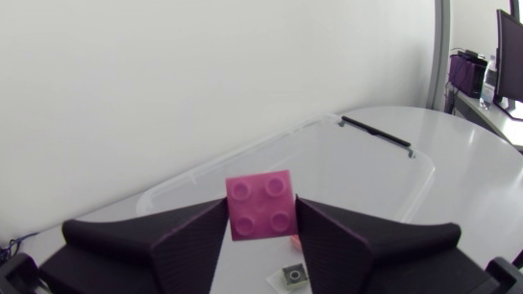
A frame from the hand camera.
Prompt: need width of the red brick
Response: 3.1 cm

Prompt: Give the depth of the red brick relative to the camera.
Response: 9.9 cm

